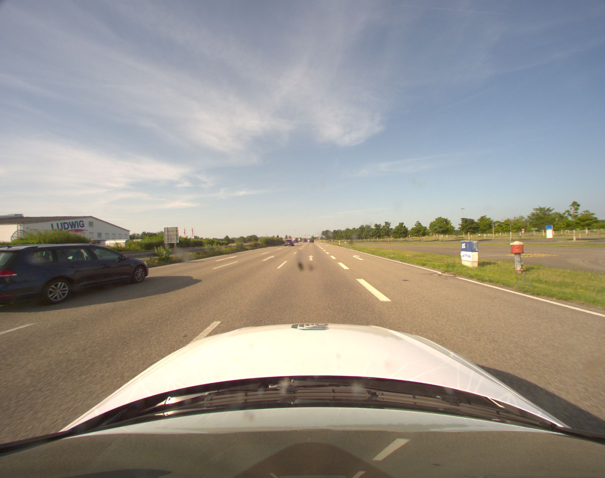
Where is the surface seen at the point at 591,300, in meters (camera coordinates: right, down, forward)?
(6.36, 1.37, 5.06)

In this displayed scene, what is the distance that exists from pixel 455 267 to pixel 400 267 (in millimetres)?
2406

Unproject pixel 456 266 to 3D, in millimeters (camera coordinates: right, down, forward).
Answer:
(7460, 1439, 11261)

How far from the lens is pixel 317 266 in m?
12.6

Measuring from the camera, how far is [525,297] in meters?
5.70

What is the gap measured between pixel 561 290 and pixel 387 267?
20.9 ft

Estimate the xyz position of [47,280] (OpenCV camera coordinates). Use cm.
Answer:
(-615, 101, 536)

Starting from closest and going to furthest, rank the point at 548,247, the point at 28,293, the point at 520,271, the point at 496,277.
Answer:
the point at 28,293 → the point at 496,277 → the point at 520,271 → the point at 548,247

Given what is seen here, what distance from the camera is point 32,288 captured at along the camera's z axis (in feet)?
16.5

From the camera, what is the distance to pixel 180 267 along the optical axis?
13163mm

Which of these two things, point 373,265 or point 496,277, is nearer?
point 496,277

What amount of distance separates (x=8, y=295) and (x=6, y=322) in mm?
723

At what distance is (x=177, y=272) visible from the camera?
428 inches

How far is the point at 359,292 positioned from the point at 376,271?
4.49 metres

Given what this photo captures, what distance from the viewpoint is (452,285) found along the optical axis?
717 centimetres

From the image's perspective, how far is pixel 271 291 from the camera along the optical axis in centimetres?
671

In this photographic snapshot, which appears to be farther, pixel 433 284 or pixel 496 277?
pixel 496 277

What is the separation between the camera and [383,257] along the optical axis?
1777cm

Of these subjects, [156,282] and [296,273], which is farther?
[296,273]

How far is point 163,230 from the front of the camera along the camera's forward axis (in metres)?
36.5

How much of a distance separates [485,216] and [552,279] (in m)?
88.9

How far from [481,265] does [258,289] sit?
11387mm

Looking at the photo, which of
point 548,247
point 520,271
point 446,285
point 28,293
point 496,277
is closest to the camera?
point 28,293
